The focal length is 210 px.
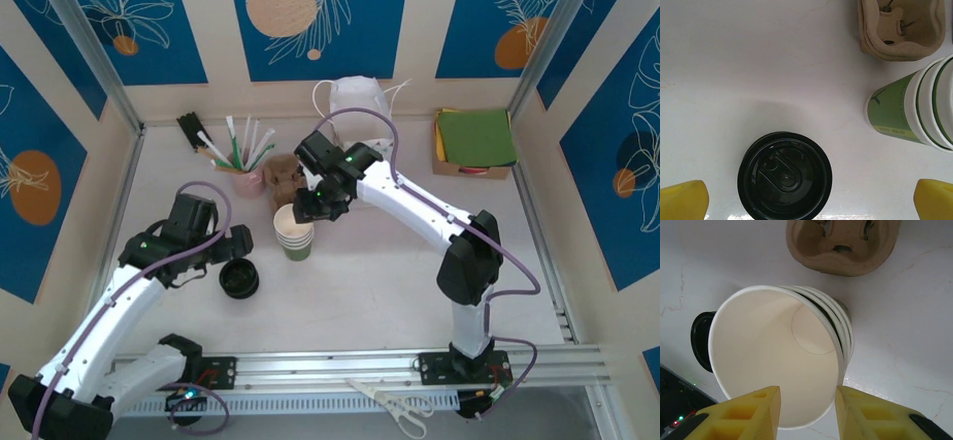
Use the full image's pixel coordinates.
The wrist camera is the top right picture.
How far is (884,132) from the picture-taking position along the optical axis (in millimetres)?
253

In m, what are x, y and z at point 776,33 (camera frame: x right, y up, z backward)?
(-0.037, 0.096, -0.263)

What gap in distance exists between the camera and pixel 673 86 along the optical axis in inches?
9.09

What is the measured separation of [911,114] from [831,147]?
11.7cm

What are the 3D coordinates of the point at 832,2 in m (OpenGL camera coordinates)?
(0.036, 0.147, -0.285)

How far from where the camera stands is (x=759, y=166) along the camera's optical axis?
203 millimetres

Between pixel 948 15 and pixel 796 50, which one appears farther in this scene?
pixel 948 15

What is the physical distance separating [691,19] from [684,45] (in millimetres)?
33

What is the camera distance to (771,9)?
26.4cm

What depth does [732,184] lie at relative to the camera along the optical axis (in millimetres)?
238

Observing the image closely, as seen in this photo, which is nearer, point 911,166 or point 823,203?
point 823,203

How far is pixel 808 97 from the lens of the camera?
268mm

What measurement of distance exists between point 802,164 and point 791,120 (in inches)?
2.47

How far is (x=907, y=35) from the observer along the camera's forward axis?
28.0 centimetres

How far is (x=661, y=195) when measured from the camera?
0.248ft

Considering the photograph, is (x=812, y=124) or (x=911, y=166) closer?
(x=812, y=124)

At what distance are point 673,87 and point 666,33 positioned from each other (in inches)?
2.39

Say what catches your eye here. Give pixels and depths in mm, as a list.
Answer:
- black lid [784,179]: 214 mm
- tabletop [717,50]: 245 mm
